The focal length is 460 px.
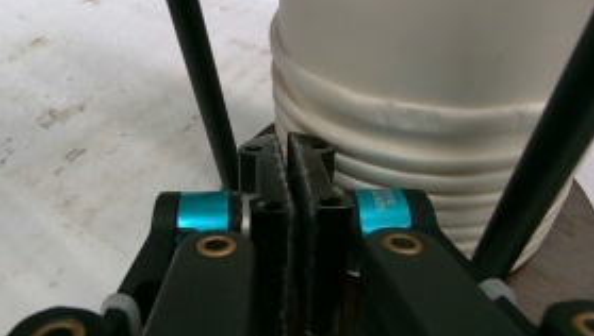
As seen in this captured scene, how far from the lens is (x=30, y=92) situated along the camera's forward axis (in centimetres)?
21.0

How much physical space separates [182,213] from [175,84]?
141 mm

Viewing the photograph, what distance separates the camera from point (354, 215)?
78 mm

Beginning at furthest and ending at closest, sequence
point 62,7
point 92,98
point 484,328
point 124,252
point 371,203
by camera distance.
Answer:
point 62,7
point 92,98
point 124,252
point 371,203
point 484,328

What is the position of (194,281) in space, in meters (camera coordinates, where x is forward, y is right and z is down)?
(0.059, -0.013, 0.015)

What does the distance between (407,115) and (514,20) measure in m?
0.023

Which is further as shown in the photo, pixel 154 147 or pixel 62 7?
pixel 62 7

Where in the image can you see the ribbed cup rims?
(433, 158)

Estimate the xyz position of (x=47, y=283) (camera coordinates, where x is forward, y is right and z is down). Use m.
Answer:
(0.135, -0.078, 0.036)

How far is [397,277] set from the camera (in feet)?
0.203

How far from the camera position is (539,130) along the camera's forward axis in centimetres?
6.2

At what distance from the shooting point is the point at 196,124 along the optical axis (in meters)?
0.188

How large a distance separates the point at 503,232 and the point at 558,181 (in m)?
0.011

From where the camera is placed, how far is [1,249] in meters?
0.145

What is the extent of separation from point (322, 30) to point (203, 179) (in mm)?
86

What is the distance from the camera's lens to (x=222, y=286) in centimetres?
5.9

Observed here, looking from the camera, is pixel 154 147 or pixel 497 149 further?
pixel 154 147

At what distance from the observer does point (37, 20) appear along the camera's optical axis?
263 mm
